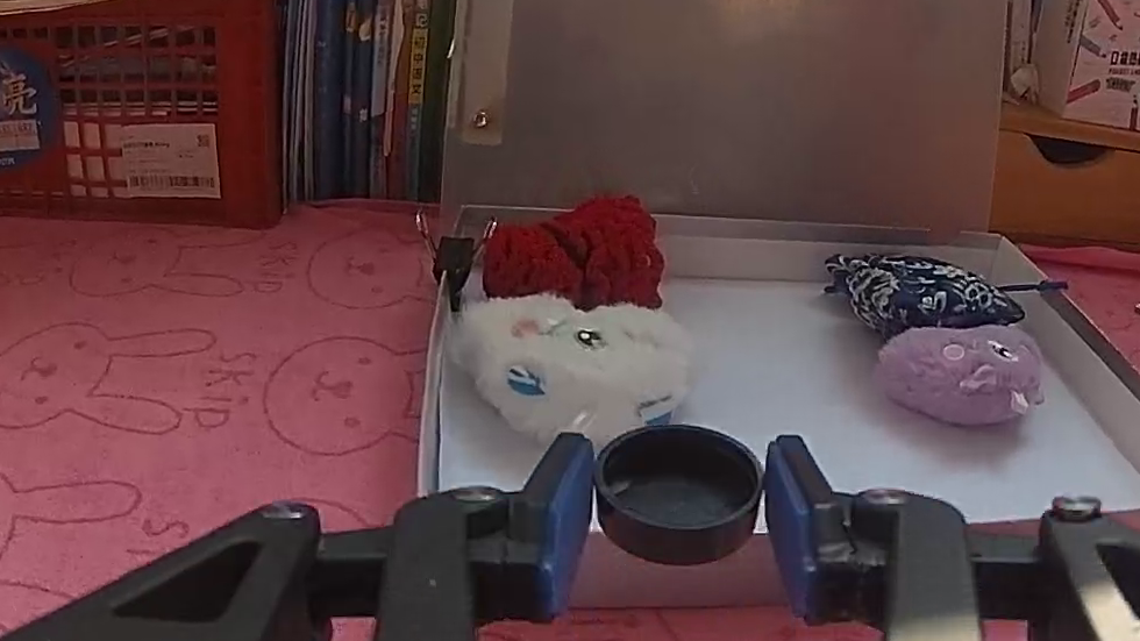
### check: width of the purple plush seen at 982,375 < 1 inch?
no

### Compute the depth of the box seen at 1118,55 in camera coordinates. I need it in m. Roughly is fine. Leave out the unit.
0.54

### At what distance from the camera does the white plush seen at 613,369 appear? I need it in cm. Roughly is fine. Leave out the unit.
31

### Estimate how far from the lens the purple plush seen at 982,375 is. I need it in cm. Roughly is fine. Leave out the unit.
33

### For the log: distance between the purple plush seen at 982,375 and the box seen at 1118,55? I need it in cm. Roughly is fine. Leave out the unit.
33

